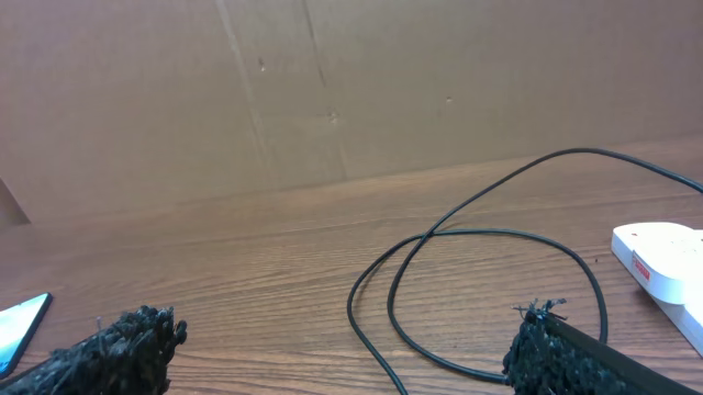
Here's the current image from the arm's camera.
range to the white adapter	288 mm
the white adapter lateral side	right
